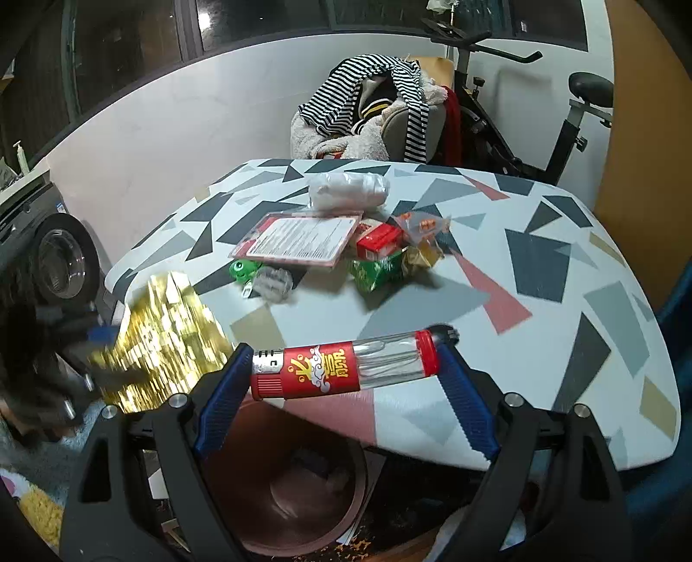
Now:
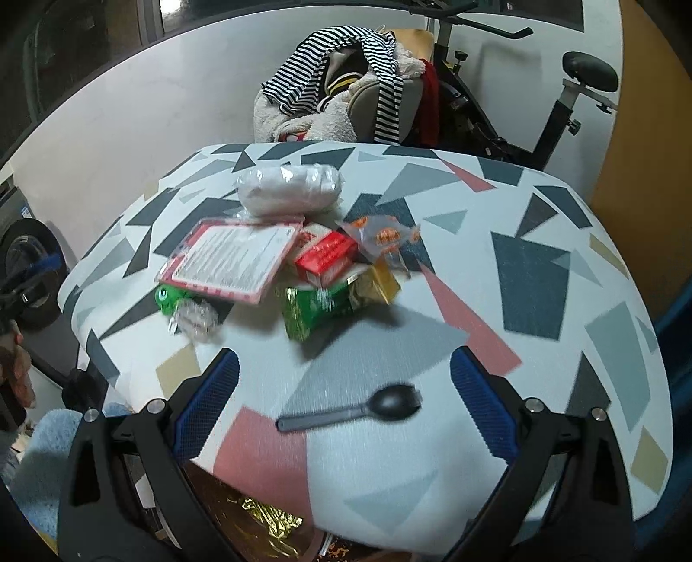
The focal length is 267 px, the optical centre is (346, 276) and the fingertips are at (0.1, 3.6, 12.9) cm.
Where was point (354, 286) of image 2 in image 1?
[406, 256]
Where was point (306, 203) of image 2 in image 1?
[363, 201]
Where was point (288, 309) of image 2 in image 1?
[355, 273]
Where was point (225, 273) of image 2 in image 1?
[299, 248]
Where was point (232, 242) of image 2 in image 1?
[302, 228]
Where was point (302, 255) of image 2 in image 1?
[361, 239]
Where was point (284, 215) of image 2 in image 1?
[346, 209]
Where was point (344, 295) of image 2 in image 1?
[398, 262]
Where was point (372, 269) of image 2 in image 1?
[417, 249]
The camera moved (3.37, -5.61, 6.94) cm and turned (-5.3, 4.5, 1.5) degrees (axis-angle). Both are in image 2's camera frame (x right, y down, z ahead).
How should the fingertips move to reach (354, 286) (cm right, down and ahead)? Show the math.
Same point in image 1: (406, 256)
Lens distortion: small
With the camera's turn undone = (406, 256) rotated by (5.3, -4.5, -1.5) degrees = (384, 230)
Disparity in y = 230 - 286 = -56 px
Pixels from centre = 230 - 276 = -46 px
Depth = (focal length * move down - pixels from centre * move ahead) / disparity = (267 * (-5.61) - (-46) * 6.94) / (-56) = (-1497.87 - (-319.24)) / (-56) = -1178.63 / (-56) = 21.0 cm
Right of the camera = (x - centre x) * depth / focal length = (354 - 346) * 21.0 / 267 = 0.6 cm
Down from the camera = (y - centre y) * depth / focal length = (286 - 276) * 21.0 / 267 = 0.8 cm
From the fingertips = (right, down, depth) - fingertips = (0.6, 0.8, 21.0) - (0.1, 3.6, 12.9) = (0.5, -2.8, 8.1) cm
Is that point where the fingertips would close? no
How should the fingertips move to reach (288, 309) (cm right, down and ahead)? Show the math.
Same point in image 1: (355, 273)
Lens distortion: small
With the camera's turn undone = (355, 273) rotated by (5.3, -4.5, -1.5) degrees = (334, 248)
Disparity in y = 248 - 309 = -61 px
Pixels from centre = 248 - 276 = -28 px
Depth = (focal length * move down - pixels from centre * move ahead) / disparity = (267 * (-5.61) - (-28) * 6.94) / (-61) = (-1497.87 - (-194.32)) / (-61) = -1303.55 / (-61) = 21.4 cm
Right of the camera = (x - centre x) * depth / focal length = (288 - 346) * 21.4 / 267 = -4.6 cm
Down from the camera = (y - centre y) * depth / focal length = (309 - 276) * 21.4 / 267 = 2.6 cm
From the fingertips = (right, down, depth) - fingertips = (-4.6, 2.6, 21.4) - (0.1, 3.6, 12.9) = (-4.7, -1.0, 8.5) cm
Is that point where the fingertips would close? no
